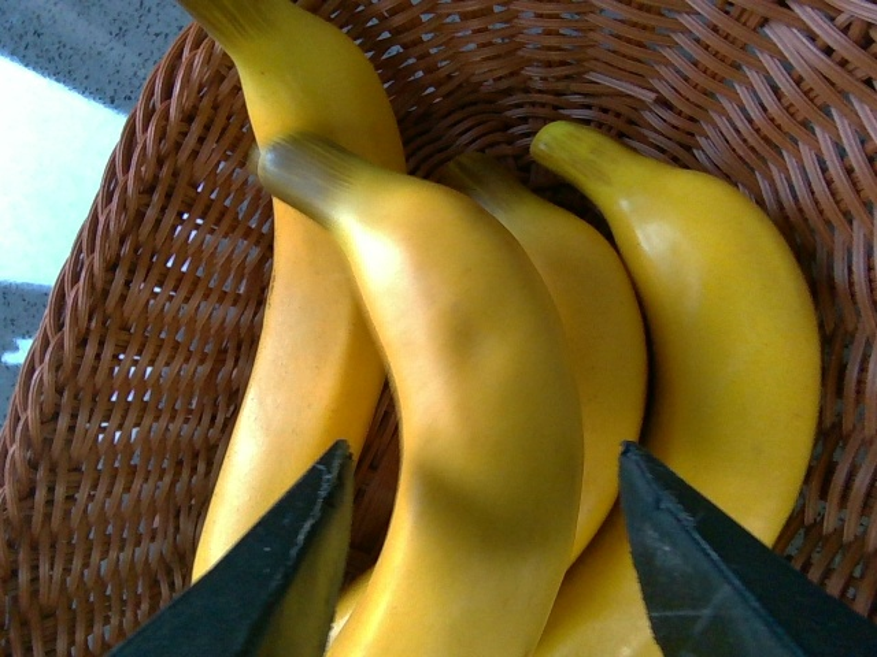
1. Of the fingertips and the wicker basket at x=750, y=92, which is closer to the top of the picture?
The wicker basket at x=750, y=92 is nearer the top of the picture than the fingertips.
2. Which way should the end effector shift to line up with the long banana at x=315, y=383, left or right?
left
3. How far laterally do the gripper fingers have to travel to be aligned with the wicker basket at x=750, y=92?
For the wicker basket: 0.07 meters right.
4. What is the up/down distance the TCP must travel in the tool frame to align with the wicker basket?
That's 0.05 meters up, gripper frame.
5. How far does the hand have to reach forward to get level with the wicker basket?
Close to 0.07 meters.
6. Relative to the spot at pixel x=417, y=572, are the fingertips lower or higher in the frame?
In the frame, the fingertips appear higher than the spot at pixel x=417, y=572.
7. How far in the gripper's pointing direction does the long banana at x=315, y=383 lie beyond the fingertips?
Roughly 0.04 meters.
